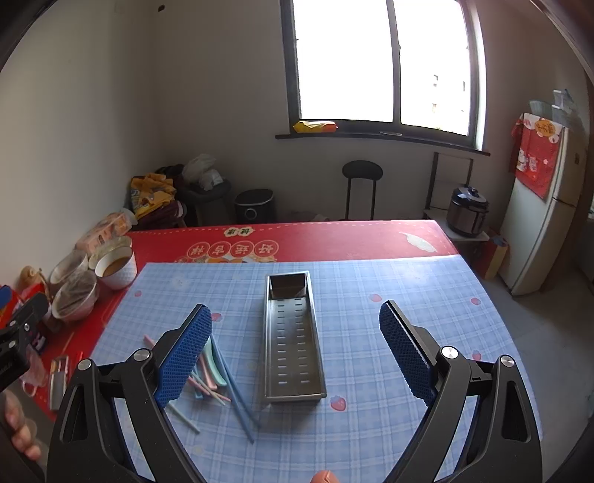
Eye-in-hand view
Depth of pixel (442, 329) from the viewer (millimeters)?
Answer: About 379 mm.
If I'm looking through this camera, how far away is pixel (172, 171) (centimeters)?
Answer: I'd estimate 115.3 cm.
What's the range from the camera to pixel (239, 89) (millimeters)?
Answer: About 1088 mm from the camera.
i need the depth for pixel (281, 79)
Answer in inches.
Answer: That's 41.6 in.
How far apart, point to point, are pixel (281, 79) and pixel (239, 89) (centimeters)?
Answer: I get 25.6 cm.
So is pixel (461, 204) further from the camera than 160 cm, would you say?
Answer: No
